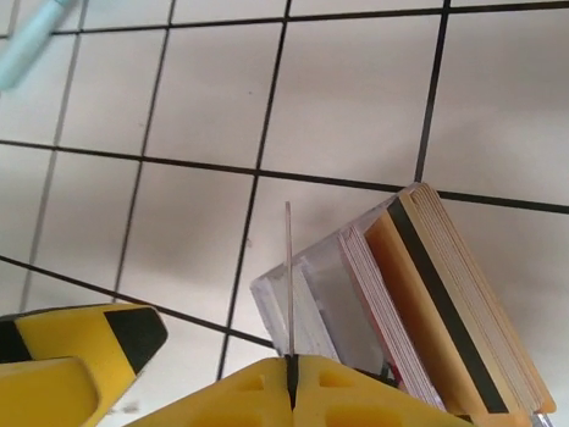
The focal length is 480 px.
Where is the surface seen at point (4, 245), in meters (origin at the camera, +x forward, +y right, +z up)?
(0.414, -0.243, -0.028)

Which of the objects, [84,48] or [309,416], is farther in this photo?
[84,48]

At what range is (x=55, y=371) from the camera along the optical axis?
0.400 feet

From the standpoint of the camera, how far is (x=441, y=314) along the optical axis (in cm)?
18.1

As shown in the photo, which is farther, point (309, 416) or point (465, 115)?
point (465, 115)

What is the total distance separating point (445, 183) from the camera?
0.817ft

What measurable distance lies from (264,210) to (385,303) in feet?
0.413

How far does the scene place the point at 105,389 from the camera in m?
0.194

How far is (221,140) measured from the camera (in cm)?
31.9

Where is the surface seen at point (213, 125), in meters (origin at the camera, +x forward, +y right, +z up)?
(0.324, -0.048, 0.060)

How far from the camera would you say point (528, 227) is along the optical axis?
0.750 ft

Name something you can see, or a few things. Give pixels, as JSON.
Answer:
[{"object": "clear rack", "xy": [320, 294]}]

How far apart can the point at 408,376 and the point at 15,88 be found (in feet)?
1.392

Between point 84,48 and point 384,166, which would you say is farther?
point 84,48

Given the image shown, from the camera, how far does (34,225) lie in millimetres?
398

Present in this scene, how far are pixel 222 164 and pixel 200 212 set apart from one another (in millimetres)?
36

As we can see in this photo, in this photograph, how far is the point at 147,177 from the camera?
346 mm

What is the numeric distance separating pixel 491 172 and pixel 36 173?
35.6cm
